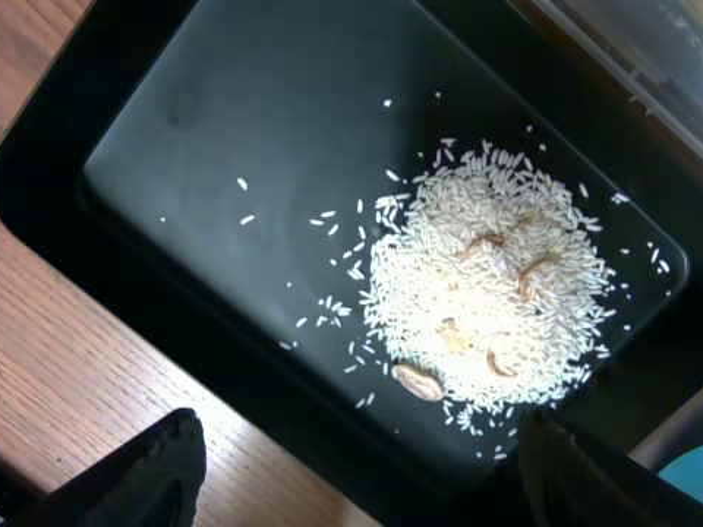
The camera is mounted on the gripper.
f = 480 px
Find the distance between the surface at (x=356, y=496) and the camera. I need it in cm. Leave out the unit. 20.5
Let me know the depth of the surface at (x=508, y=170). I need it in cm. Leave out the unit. 21.0
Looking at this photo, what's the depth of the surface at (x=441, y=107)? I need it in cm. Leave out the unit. 20.6
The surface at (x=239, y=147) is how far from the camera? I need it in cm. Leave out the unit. 21.5
